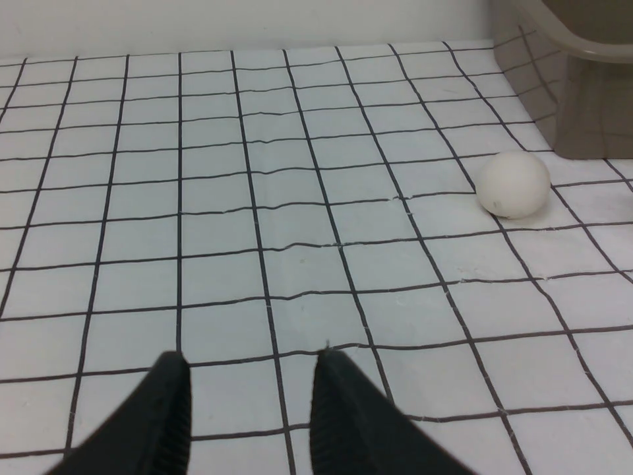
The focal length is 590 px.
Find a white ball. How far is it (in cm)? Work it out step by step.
Position in the image: (513, 179)
Opposite edges: (512, 152), (512, 218)
Size in the image = 218 - 152 = 66 px
Actual size ≈ 3.9 cm
Depth = focal length × actual size / size in the image = 590 × 3.9 / 66 = 34.9 cm
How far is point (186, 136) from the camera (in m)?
0.450
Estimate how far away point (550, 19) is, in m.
0.359
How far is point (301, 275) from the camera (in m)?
0.333
